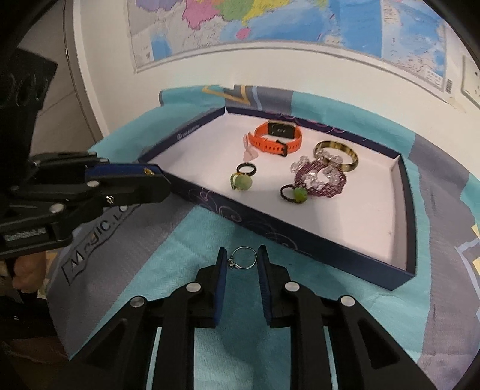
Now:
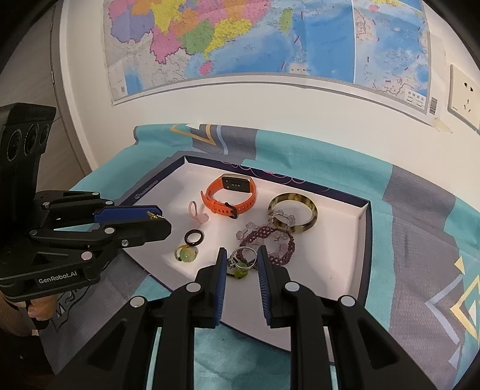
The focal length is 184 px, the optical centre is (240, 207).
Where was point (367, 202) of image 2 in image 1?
[399, 155]
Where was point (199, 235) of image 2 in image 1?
[251, 167]
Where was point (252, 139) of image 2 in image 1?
[288, 99]
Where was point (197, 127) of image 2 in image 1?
[231, 88]
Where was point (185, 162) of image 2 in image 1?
[225, 112]
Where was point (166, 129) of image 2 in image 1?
[196, 90]
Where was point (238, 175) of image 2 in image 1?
[284, 122]
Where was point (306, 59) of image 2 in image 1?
[340, 33]
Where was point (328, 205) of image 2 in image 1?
[365, 155]
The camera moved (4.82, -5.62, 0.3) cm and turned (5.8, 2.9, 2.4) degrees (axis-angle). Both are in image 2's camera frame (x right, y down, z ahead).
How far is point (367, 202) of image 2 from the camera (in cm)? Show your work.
In image 1: (399, 155)
Lens distortion: too large to triangulate
Depth by eye ~ 18.8 cm
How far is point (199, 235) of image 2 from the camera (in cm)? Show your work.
In image 1: (251, 167)
Lens distortion: small
With the camera's turn undone = (251, 167) rotated by (-5.8, -2.9, -2.4) degrees = (240, 186)
Disparity in y = 186 - 235 = -49 px
Pixels from centre = 186 - 207 = -21 px
Depth = (focal length * move down - pixels from centre * move ahead) / disparity = (184 * (-5.62) - (-21) * 0.3) / (-49) = (-1034.08 - (-6.3)) / (-49) = -1027.78 / (-49) = 21.0 cm
